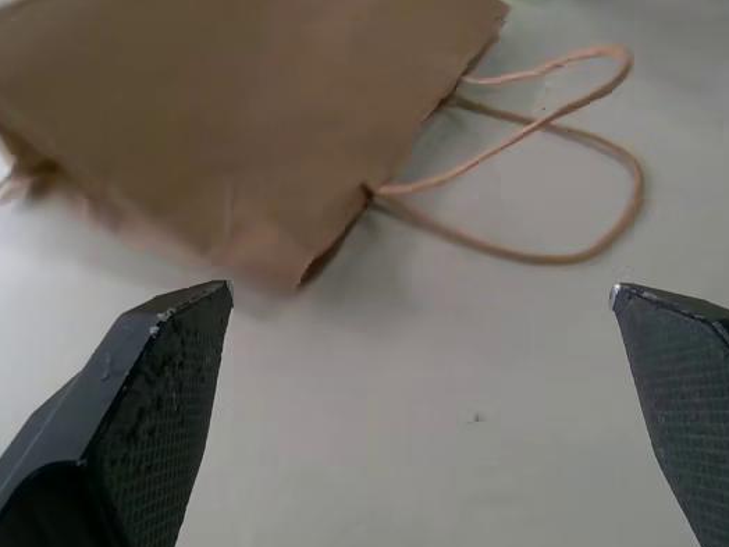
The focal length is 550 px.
Prompt: Any idea how far the point at [636, 153] is from the point at [182, 436], in centimetres?
Response: 22.5 cm

Prompt: Could you tell me how far apart the point at [525, 31] and the point at [380, 81] really are, in centimetres?
Response: 10.6 cm

Prompt: I want to know how far the point at [525, 31] is from the camera. (in centimetres)
Response: 29.5 cm

